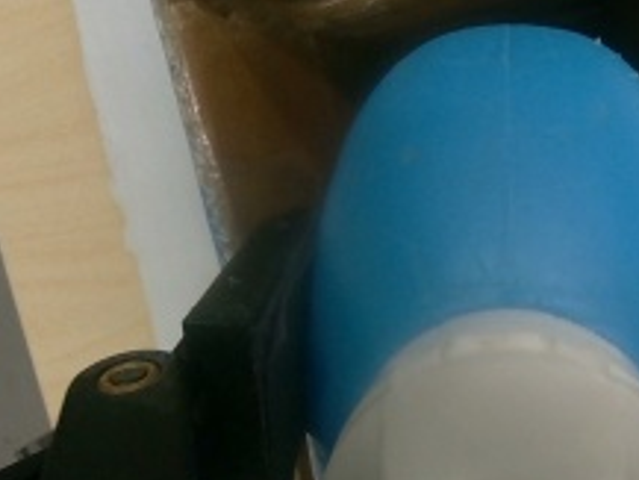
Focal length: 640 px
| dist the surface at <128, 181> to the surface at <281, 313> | 10.4 in |
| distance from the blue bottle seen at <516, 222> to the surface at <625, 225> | 0.5 in |
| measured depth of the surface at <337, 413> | 3.1 in |
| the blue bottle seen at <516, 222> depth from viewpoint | 2.8 in |
